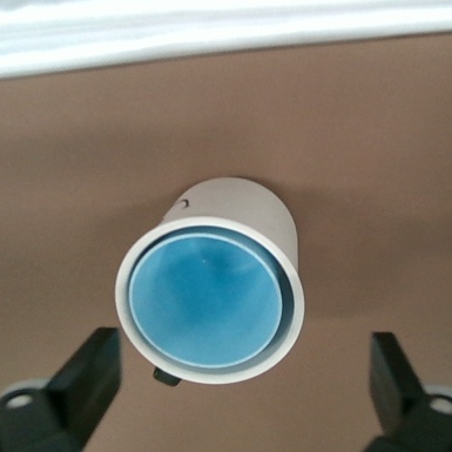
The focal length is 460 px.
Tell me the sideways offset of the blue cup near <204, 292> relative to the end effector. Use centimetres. left 2.3
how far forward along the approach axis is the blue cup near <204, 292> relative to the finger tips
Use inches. 2.2
